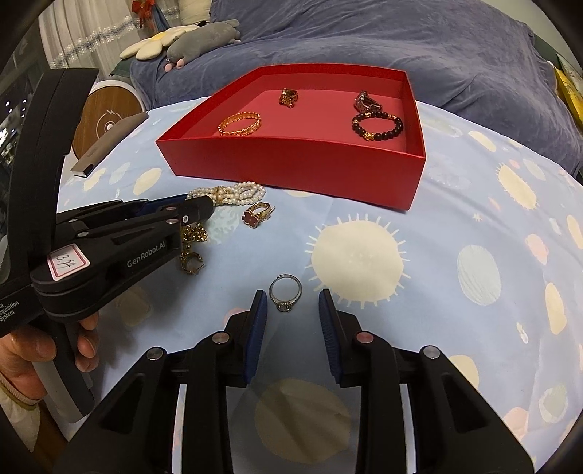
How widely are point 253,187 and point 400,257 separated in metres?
0.127

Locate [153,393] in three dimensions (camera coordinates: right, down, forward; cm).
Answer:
(-4.1, 4.7, 4.5)

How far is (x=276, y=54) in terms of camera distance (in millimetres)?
616

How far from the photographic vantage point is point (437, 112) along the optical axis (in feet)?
0.776

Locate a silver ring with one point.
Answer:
(286, 291)

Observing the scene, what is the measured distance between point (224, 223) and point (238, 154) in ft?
0.183

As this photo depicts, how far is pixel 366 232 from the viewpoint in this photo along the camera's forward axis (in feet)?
0.490

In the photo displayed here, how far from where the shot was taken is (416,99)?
0.532 metres

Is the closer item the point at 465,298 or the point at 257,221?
the point at 465,298

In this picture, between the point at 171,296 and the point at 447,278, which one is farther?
the point at 171,296

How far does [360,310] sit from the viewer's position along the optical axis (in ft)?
0.395

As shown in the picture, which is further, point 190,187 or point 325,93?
point 325,93

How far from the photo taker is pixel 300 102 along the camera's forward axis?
0.927 feet

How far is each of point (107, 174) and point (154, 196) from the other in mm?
190

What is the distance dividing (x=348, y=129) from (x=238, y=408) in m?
0.266

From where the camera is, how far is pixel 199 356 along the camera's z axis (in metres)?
0.065

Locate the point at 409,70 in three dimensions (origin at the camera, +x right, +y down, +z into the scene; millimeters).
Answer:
(368, -517, 483)

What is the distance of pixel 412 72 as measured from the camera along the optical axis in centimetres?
48.1
